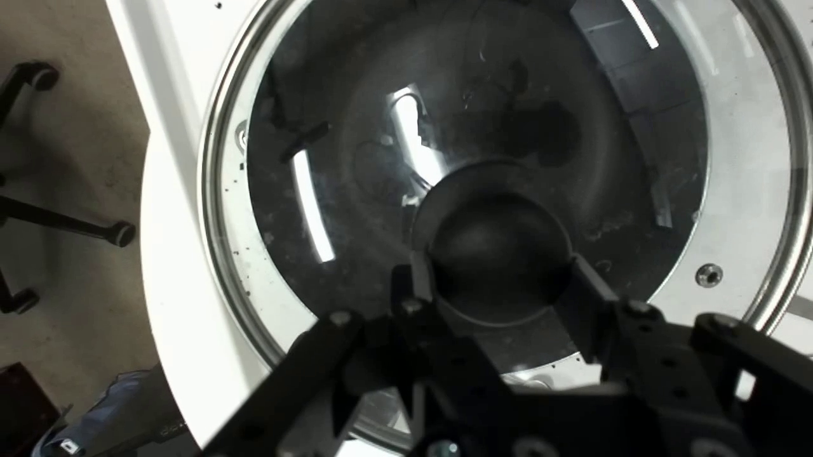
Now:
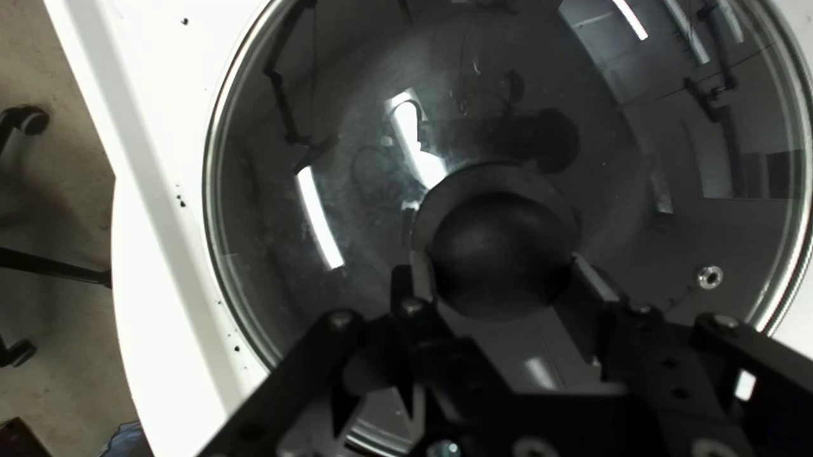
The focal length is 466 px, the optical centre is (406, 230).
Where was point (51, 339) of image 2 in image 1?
[53, 290]
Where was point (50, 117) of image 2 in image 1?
[60, 74]
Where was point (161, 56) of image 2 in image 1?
[195, 35]
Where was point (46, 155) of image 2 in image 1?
[54, 111]
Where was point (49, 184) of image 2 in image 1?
[57, 140]
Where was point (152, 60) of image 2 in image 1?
[188, 38]
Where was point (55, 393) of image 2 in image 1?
[56, 341]
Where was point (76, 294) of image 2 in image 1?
[80, 248]
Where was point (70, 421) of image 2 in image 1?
[69, 369]
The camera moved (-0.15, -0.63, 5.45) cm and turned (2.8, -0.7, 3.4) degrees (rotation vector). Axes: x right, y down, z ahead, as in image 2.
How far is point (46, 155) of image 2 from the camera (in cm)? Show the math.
Match in image 1: (54, 111)
Lens distortion: small
Without the rotation = (54, 111) rotated by (-2.8, 0.7, -3.4) degrees = (61, 156)
Shift in x = 61 − 46 = 15 px
Pixels from centre = 61 − 406 = -345 px
Depth = (focal length × move right − pixels from centre × move ahead) ÷ shift = (466 × (-0.15) − (-345) × 5.45) ÷ 15 = (-69.9 − (-1880.25)) ÷ 15 = 1810.35 ÷ 15 = 120.7 cm
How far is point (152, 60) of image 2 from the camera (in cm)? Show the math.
Match in image 1: (188, 38)
Lens distortion: small
Without the rotation = (188, 38) rotated by (-2.8, 0.7, -3.4) degrees = (189, 78)
Shift in x = 189 − 152 = 37 px
Pixels from centre = 189 − 406 = -217 px
Depth = (focal length × move right − pixels from centre × move ahead) ÷ shift = (466 × (-0.15) − (-217) × 5.45) ÷ 37 = (-69.9 − (-1182.65)) ÷ 37 = 1112.75 ÷ 37 = 30.1 cm
